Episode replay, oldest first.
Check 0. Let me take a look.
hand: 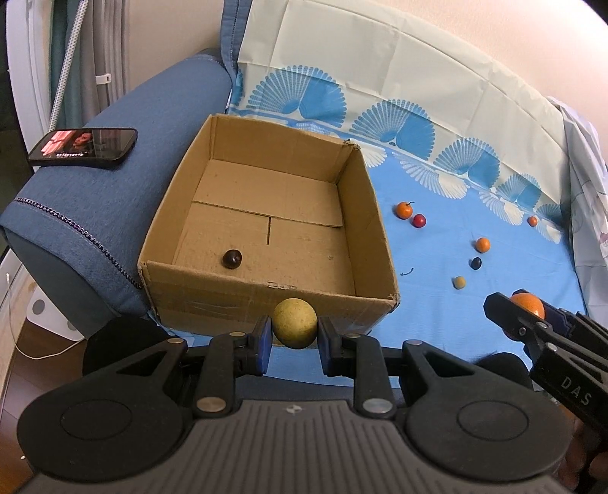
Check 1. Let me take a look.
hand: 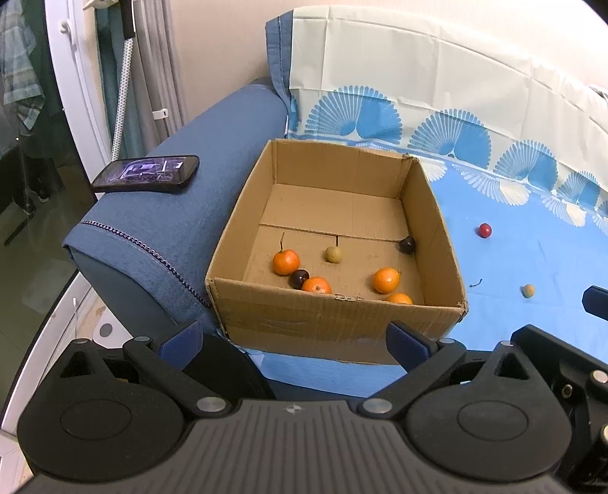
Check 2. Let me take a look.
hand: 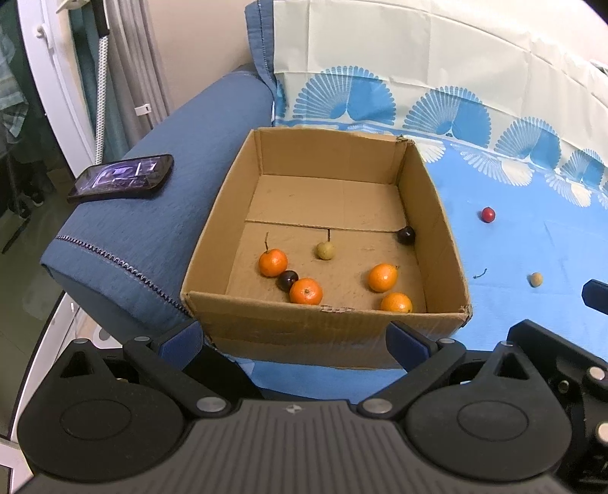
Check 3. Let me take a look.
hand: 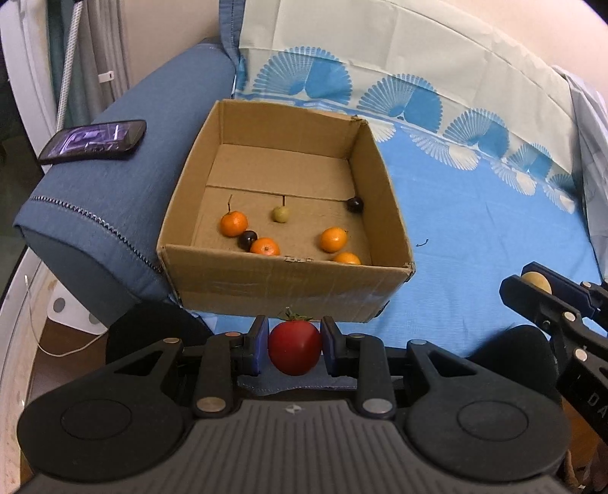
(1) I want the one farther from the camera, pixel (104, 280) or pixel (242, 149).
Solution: pixel (242, 149)
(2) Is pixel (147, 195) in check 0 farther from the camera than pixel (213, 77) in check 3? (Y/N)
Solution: N
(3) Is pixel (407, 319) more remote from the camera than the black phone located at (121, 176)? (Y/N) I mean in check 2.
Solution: N
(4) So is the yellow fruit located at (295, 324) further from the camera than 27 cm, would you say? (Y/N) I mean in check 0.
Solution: N
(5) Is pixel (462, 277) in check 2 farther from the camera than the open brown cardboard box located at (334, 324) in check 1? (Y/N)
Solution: N
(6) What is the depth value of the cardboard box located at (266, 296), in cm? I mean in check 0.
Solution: 27.7
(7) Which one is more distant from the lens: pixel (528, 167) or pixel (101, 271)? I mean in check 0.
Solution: pixel (528, 167)
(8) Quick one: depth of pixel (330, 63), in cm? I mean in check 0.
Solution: 61.2
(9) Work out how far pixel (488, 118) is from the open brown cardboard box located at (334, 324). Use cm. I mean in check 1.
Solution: 75.1
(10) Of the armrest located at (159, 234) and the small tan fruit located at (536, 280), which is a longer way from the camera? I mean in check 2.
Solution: small tan fruit
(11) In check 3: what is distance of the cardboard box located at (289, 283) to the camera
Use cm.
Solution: 30.5
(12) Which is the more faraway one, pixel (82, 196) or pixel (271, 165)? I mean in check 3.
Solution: pixel (271, 165)
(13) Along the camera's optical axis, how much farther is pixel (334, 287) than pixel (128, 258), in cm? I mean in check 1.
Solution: 13.3
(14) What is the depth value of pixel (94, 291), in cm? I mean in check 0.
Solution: 24.1
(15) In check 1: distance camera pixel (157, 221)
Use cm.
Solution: 30.3
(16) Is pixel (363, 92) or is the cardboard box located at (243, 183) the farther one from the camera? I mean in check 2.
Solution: pixel (363, 92)
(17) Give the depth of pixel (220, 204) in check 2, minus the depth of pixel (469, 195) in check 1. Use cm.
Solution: -27.5
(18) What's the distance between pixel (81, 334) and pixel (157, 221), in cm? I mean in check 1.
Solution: 84.7
